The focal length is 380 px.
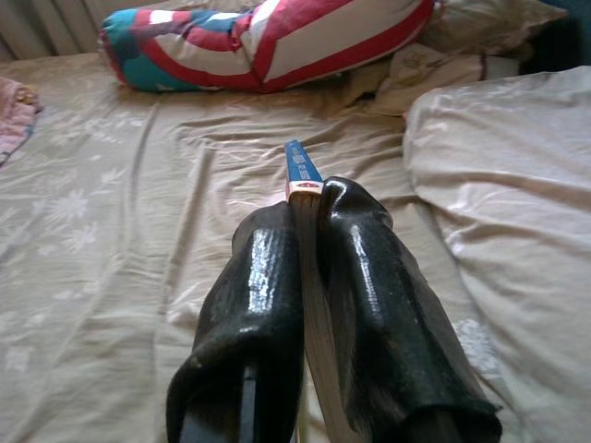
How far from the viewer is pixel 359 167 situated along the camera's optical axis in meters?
0.690

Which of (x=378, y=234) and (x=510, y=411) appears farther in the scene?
(x=510, y=411)

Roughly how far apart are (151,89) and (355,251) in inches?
43.59

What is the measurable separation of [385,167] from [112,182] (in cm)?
53.8

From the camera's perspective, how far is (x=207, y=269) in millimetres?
538

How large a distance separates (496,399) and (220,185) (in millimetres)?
535

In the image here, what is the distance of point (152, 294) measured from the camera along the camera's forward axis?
51.1cm

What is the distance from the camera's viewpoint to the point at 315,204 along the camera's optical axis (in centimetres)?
9.3

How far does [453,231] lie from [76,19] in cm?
152.3

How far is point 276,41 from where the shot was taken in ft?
2.729

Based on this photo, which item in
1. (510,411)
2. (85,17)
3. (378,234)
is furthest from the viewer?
(85,17)

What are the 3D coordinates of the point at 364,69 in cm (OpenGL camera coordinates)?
(16.5, 33.7, -83.0)

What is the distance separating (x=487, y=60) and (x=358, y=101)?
0.294 m

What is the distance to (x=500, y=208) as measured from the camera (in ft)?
1.431

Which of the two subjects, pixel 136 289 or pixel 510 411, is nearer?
pixel 510 411

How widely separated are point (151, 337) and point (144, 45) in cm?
80.5

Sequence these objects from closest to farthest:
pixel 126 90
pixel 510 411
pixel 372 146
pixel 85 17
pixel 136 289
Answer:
pixel 510 411
pixel 136 289
pixel 372 146
pixel 126 90
pixel 85 17

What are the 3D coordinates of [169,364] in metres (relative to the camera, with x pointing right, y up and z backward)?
(-0.141, -0.168, -0.426)

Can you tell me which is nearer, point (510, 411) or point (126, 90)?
point (510, 411)

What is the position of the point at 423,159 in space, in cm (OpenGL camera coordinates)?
(21.2, 9.6, -59.0)

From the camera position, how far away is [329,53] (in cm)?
80.1

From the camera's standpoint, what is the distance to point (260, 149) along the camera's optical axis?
0.773 m

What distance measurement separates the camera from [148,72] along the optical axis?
98.5 centimetres
